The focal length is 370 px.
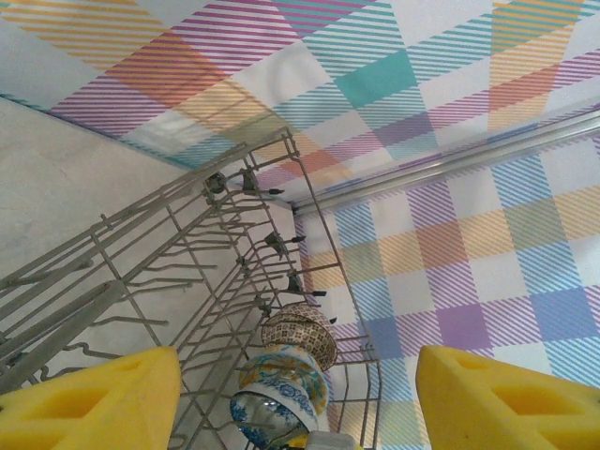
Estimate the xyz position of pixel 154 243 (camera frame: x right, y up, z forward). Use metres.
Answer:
(-0.177, -0.022, 0.462)

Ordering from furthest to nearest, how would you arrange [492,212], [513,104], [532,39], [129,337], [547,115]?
[492,212], [547,115], [513,104], [532,39], [129,337]

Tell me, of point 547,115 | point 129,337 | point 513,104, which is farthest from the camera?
point 547,115

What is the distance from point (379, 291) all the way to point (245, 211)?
379 mm

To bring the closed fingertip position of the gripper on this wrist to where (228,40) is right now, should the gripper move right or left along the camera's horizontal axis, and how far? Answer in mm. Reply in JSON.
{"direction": "left", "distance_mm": 64}

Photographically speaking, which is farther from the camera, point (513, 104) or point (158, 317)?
point (513, 104)

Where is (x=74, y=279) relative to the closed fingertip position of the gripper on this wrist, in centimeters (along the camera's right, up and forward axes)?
(-21.7, -1.8, 26.6)

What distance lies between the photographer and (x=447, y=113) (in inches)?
22.90

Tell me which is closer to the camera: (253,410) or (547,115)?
(253,410)

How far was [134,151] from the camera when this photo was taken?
47.1 centimetres

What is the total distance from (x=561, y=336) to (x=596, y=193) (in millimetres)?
272

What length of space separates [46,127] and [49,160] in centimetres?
3.7

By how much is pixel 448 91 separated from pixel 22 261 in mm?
540

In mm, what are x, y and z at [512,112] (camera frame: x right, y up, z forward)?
(368, 193, 616)

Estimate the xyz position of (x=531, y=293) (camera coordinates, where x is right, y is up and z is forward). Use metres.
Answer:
(0.455, -0.131, 0.702)

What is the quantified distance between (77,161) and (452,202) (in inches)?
27.21

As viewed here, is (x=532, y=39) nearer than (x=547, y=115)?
Yes

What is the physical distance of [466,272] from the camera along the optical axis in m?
0.757

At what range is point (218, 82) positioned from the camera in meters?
0.404

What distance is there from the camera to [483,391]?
66 mm

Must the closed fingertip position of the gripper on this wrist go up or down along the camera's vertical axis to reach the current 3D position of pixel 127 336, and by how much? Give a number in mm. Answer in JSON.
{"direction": "down", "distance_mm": 83}

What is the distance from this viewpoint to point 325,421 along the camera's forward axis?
762 mm

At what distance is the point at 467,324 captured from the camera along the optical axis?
0.746 m

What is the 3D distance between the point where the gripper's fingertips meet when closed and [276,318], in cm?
46.2

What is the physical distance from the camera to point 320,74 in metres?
0.424

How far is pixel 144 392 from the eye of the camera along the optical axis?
0.241ft

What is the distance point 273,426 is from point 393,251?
0.517 metres
